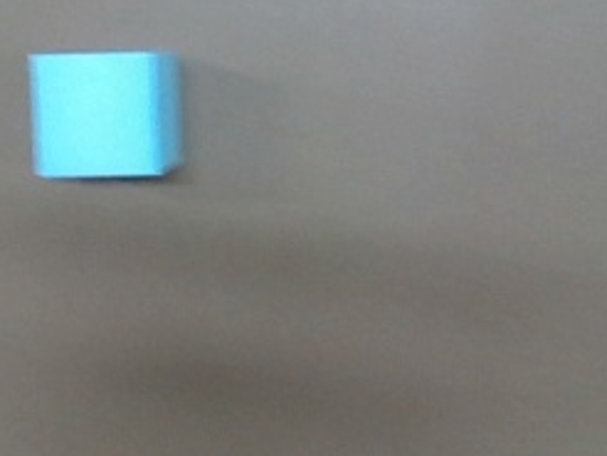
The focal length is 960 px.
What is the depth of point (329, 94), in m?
0.51
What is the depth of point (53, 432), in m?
0.55
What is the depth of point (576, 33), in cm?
50.0
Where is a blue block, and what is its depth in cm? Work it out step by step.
Location: (102, 109)
Endpoints: (33, 114), (178, 114)
Size in the image = 178 - 33 = 145 px
Physical size ~ 7.4 cm
Depth = focal length * physical size / size in the image = 960 * 7.4 / 145 = 49.0 cm
